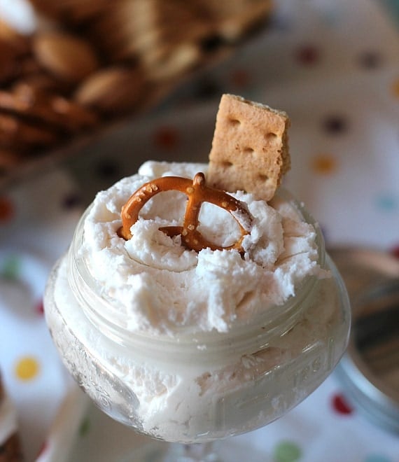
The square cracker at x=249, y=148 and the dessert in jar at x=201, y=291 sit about 2.0 inches from each other.
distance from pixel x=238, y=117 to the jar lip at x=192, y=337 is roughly 2.7 inches
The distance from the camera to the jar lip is 9.8 inches.
